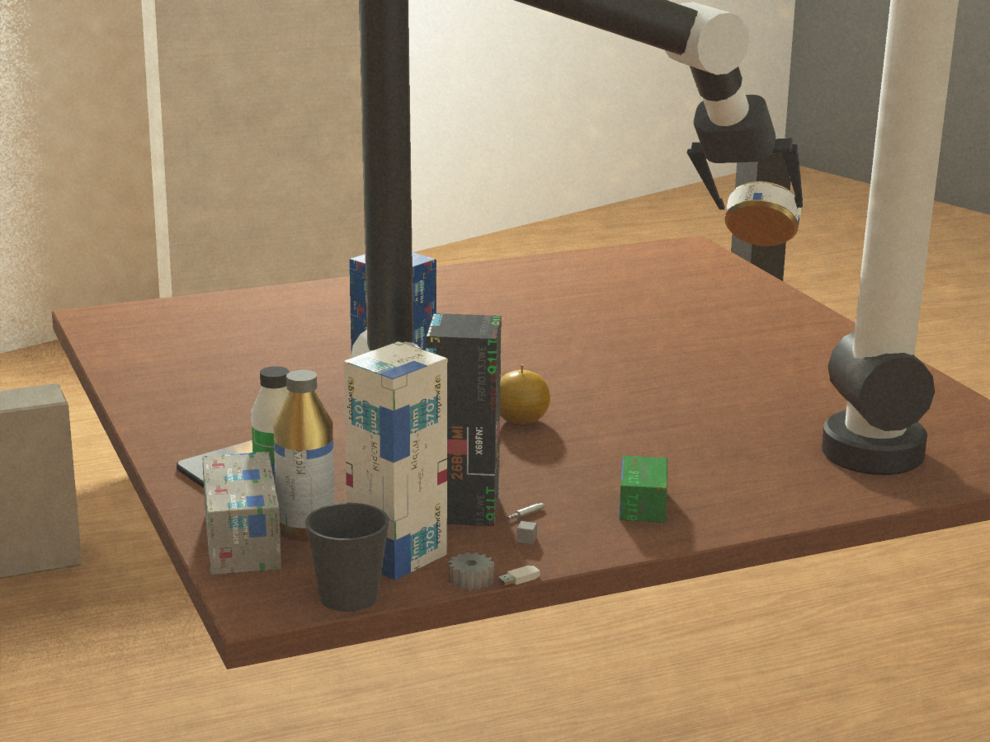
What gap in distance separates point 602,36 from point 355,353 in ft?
11.237

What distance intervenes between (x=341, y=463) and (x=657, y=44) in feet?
1.889

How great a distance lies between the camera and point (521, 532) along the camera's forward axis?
5.762 ft

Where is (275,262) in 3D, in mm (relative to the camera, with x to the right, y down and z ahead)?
(-421, -208, 3335)

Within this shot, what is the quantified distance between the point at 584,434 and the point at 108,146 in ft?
7.917

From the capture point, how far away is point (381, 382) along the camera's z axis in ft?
5.310

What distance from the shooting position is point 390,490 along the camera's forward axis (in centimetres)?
165.2

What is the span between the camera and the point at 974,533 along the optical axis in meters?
3.281

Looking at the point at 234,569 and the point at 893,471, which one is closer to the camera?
the point at 234,569

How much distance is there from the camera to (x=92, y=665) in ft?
9.188

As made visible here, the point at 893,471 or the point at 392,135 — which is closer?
the point at 392,135

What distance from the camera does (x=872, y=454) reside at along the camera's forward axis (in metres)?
1.914

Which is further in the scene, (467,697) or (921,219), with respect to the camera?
(467,697)

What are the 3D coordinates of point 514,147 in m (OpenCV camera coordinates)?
(0.056, -0.643, 4.994)

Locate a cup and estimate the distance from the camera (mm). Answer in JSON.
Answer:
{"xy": [347, 553], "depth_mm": 1595}

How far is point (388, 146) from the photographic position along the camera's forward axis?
1.733 meters

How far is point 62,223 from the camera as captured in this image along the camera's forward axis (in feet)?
13.440

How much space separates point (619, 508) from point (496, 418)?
16.6 cm
